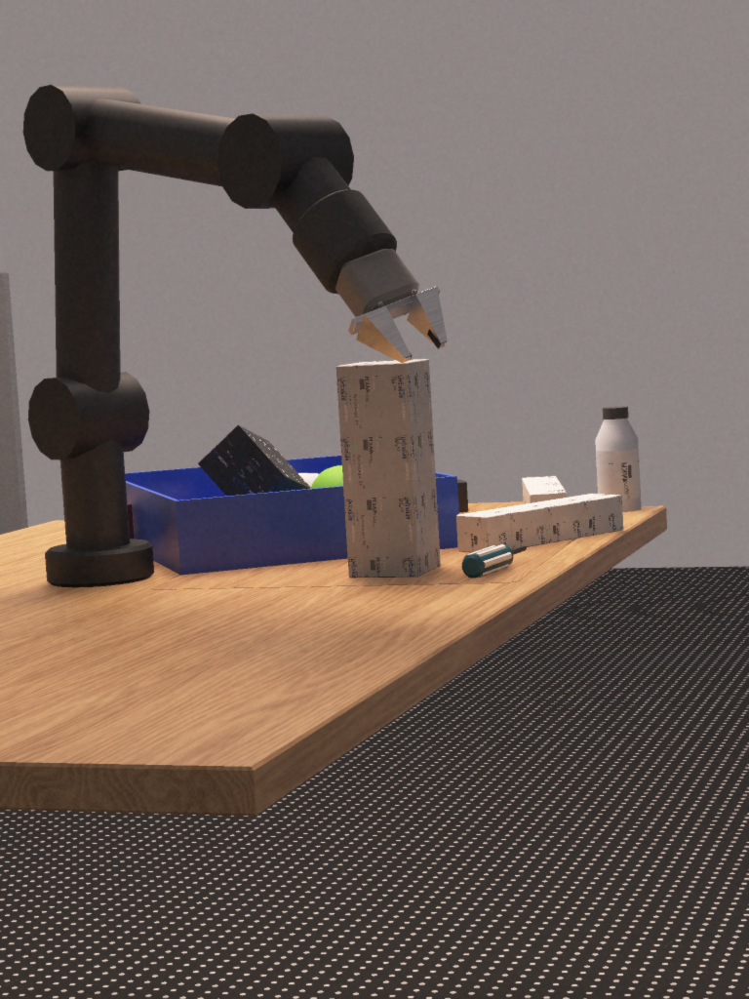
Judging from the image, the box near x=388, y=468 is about 0.2 meters long.
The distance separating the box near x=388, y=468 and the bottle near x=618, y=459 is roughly 0.5 meters.
